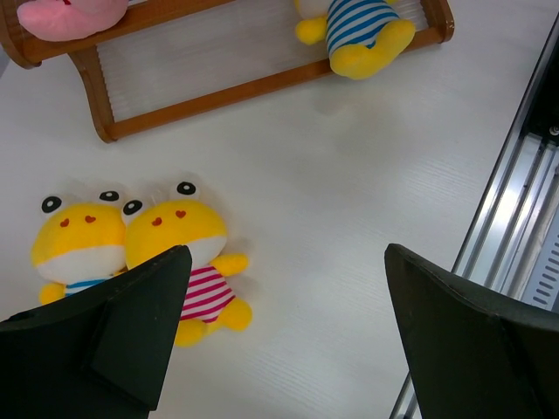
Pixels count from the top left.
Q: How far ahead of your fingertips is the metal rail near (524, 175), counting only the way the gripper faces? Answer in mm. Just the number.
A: 249
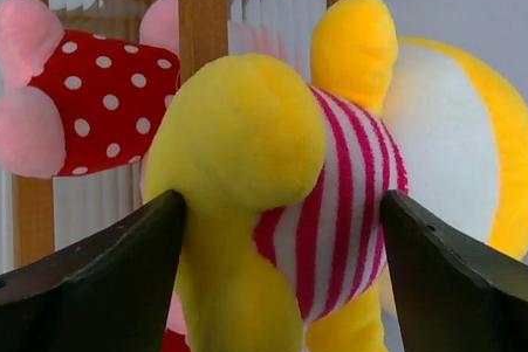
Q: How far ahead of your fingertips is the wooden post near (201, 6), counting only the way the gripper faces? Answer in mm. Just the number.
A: 80
